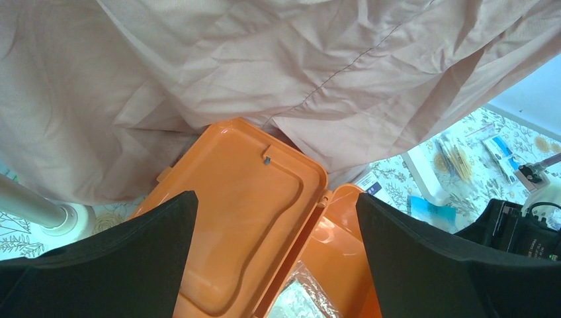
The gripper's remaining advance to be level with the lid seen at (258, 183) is 11.5 centimetres.
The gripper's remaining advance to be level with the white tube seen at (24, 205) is 4.7 centimetres.
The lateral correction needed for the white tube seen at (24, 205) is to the left.
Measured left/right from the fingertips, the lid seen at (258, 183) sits 2.6 centimetres left.
